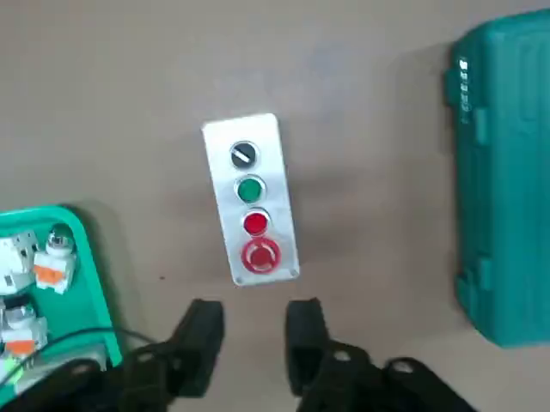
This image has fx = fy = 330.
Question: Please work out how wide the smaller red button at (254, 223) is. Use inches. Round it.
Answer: 1 inch.

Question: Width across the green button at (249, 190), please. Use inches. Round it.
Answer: 1 inch.

